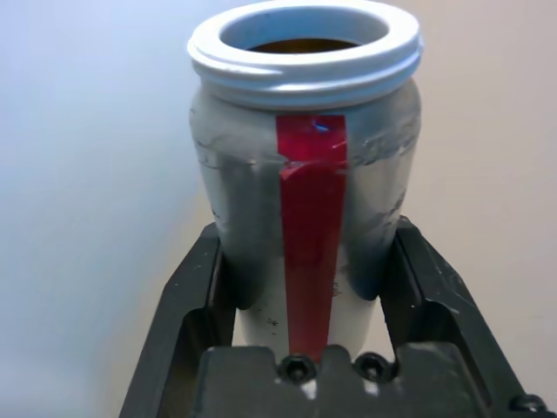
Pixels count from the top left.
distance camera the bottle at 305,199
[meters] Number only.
0.07
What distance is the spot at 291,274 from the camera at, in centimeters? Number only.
8
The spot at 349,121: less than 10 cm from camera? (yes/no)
Yes
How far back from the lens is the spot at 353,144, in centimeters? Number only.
6
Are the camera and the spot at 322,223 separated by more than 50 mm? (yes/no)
Yes
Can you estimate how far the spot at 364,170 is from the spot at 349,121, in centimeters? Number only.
1
